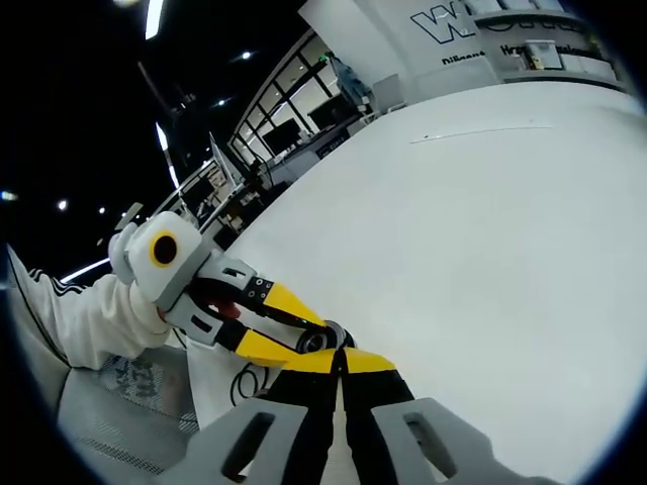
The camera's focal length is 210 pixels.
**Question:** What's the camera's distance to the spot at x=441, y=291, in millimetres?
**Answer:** ~130 mm

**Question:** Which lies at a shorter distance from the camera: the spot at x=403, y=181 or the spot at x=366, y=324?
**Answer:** the spot at x=366, y=324

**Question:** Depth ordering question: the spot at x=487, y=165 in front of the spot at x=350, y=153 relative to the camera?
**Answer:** yep

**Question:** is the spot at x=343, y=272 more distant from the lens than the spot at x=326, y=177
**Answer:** nope

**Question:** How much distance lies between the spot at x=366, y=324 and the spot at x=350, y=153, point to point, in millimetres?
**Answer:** ~562 mm

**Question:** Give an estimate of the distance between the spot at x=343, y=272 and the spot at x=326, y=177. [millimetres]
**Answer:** ~376 mm

